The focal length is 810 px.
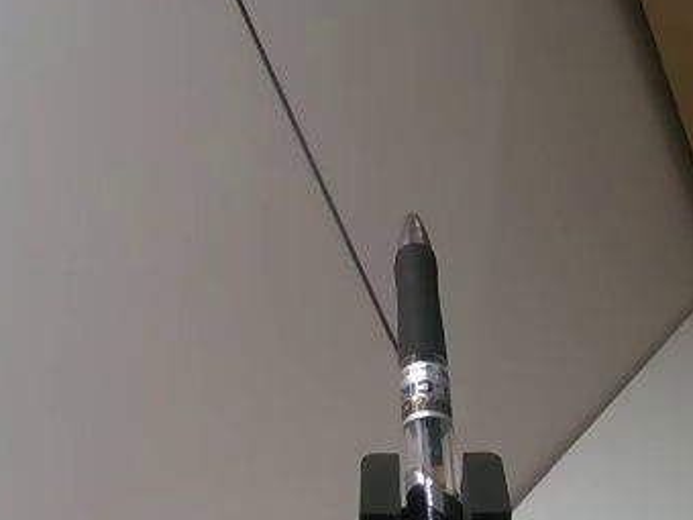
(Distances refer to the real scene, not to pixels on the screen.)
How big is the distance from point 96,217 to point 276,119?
13.5 centimetres

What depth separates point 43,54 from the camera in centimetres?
42.0

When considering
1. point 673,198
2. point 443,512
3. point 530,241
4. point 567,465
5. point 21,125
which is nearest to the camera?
point 443,512

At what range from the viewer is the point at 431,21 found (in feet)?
1.987

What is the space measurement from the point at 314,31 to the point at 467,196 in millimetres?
165

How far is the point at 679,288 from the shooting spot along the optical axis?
2.573 ft

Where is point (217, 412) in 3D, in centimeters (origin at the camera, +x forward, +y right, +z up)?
(44.5, -7.1, -8.5)

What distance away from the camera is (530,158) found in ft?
2.158

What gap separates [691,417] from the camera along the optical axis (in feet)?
1.899

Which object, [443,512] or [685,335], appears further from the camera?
[685,335]

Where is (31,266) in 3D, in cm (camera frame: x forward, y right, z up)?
(39.7, -15.1, -0.3)

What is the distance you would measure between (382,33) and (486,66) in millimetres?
109

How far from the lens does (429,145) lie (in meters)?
0.585

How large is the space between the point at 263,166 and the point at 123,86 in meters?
0.093

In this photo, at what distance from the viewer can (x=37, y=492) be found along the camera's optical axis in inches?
14.95

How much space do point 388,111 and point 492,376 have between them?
20.7cm

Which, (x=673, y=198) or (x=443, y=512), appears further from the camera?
(x=673, y=198)

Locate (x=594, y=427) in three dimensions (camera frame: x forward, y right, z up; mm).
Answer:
(629, 200, -135)

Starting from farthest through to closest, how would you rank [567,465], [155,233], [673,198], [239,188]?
[673,198] > [567,465] > [239,188] > [155,233]

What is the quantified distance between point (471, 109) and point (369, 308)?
193 mm

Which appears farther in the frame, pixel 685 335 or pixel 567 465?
pixel 685 335

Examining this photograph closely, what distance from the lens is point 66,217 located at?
41.2 centimetres

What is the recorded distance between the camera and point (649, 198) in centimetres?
77.0
